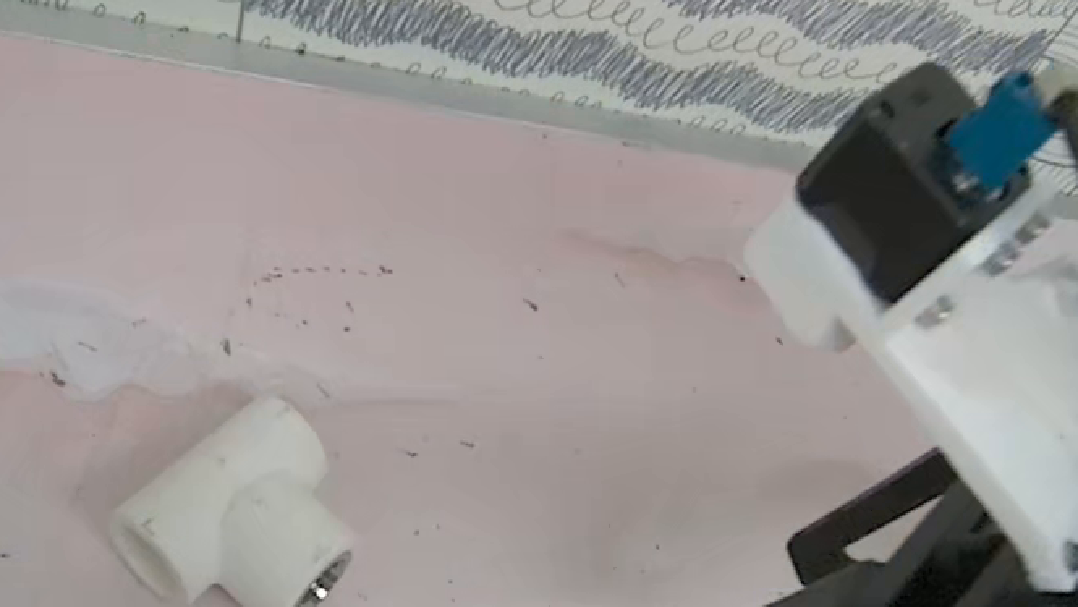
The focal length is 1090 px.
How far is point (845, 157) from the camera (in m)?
0.21
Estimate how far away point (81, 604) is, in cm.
32.4
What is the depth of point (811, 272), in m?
0.22
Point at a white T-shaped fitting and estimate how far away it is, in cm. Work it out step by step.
Pixel: (229, 522)
Edge pixels: (168, 598), (326, 470)
Size in pixels = sqrt((326 - 168)**2 + (598 - 470)**2) = 203 px
True size ~ 5.8 cm
Distance = focal length * true size / size in pixels = 1090 * 5.8 / 203 = 31.1 cm
